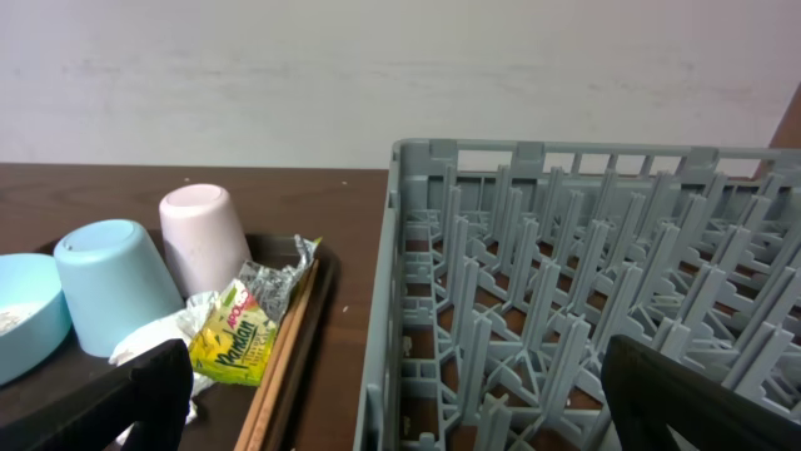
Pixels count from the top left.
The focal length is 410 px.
Q1. left or right to line up w/ the light-blue cup located at (120, 292)?
A) right
B) left
A1. B)

Q2. tool tip to the bowl located at (34, 331), distance please
A) 30.9 centimetres
B) 10.2 centimetres
C) 17.8 centimetres
A2. A)

Q3. how far is the white cup located at (207, 252) away from the gripper tips
A) 14.2 centimetres
B) 7.0 centimetres
C) 28.8 centimetres
A3. C)

Q4. How far does the arm still need to advance before the fingertips are even with the light-blue cup located at (120, 292)?
A) 31.5 centimetres
B) 16.3 centimetres
C) 60.8 centimetres
A4. B)

